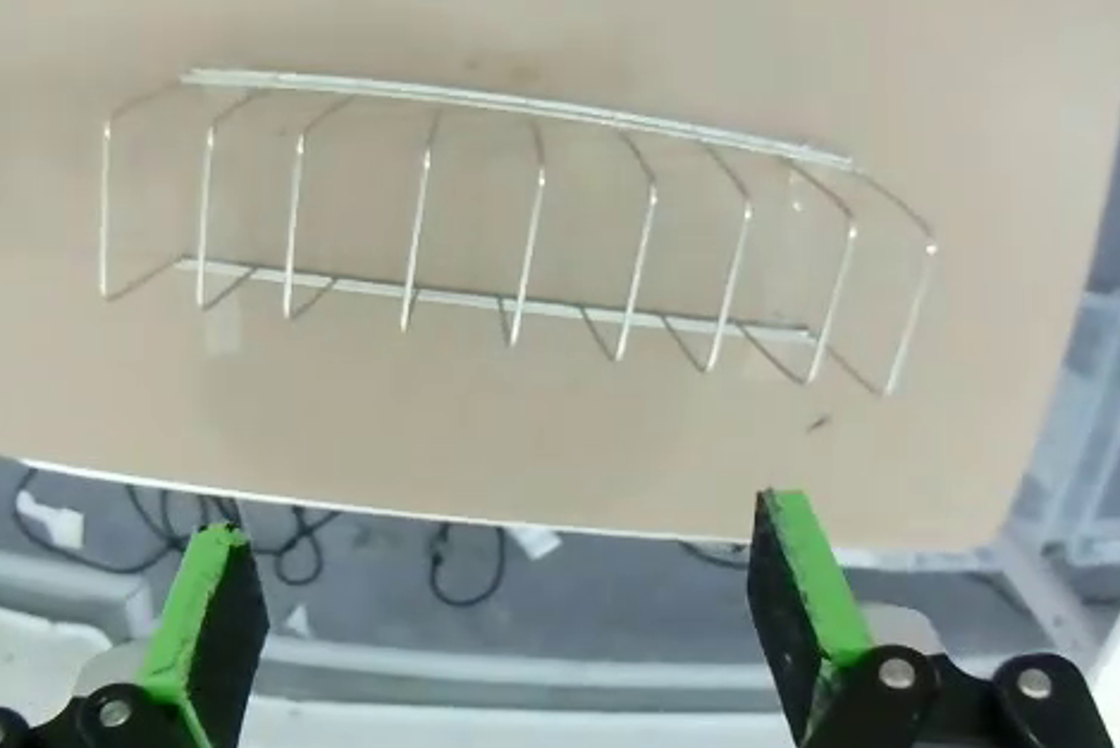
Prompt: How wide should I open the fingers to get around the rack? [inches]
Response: That'd be about 4.3 in.

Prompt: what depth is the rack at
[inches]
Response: About 15.0 in from the camera.

